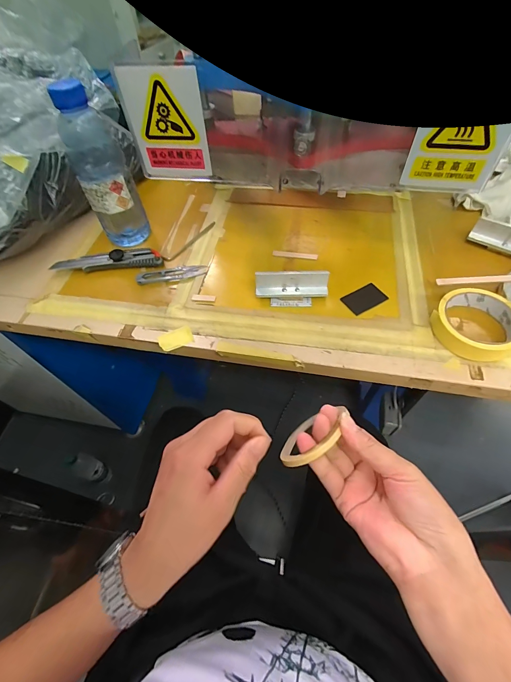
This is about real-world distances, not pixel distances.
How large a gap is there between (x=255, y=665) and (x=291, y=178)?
0.491 m

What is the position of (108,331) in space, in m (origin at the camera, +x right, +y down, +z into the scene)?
(-0.202, -0.012, 0.431)

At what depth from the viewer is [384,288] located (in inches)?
16.92

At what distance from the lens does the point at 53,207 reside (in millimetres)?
498

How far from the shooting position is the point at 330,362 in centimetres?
38.0

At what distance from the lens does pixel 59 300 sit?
18.21 inches

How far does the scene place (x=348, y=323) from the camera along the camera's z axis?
402 millimetres

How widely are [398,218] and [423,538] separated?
0.455 metres

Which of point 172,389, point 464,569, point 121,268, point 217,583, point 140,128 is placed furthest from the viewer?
point 172,389

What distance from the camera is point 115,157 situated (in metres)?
0.437

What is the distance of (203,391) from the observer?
1243 millimetres

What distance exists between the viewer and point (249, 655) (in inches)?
10.07

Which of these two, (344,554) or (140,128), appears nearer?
(140,128)

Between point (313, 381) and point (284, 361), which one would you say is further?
point (313, 381)

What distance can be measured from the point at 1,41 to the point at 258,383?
3.486 feet

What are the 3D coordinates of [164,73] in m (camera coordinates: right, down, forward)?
(-0.083, -0.246, 0.288)

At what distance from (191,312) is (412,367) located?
288mm

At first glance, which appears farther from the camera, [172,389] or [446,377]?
[172,389]

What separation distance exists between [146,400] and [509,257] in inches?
41.95

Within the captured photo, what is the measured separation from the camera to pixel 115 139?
1.397 feet

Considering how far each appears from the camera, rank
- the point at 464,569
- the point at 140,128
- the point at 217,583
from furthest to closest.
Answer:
the point at 217,583 → the point at 140,128 → the point at 464,569

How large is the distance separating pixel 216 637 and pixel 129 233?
0.531 m

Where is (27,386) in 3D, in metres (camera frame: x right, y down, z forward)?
(-0.873, 0.175, 1.204)
